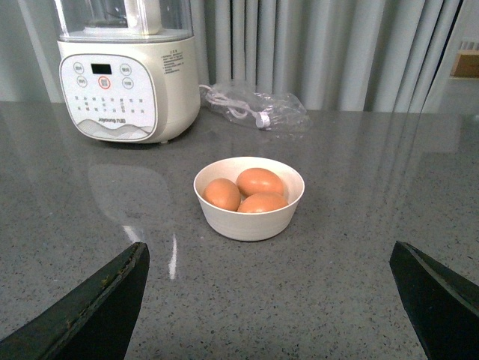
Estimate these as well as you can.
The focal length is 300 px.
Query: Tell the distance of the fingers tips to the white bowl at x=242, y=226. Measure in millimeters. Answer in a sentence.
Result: I estimate 188 mm.
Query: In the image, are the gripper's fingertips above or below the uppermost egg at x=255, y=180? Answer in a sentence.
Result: In the image, the gripper's fingertips are below the uppermost egg at x=255, y=180.
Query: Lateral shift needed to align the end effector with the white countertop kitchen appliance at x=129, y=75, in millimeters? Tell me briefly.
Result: Probably 170 mm left.
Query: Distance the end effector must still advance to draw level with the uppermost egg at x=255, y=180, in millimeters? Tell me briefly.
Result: 223 mm or so.
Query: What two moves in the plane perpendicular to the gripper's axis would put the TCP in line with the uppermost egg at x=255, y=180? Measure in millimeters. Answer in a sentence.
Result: You'd move 9 mm right and 99 mm down.
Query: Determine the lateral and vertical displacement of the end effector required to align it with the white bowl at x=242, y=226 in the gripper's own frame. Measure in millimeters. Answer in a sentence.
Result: It's 7 mm left and 110 mm down in the gripper's frame.
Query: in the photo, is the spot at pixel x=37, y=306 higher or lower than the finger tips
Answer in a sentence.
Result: The spot at pixel x=37, y=306 is lower in the photo.
